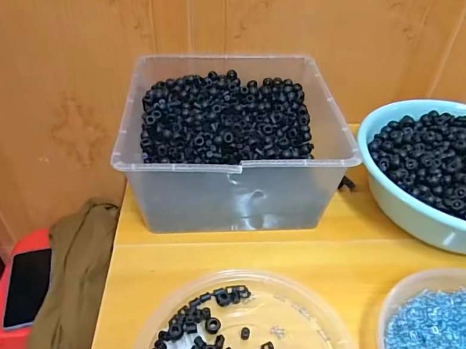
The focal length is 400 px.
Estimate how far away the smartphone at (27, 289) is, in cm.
75.1
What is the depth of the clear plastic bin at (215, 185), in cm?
60.5
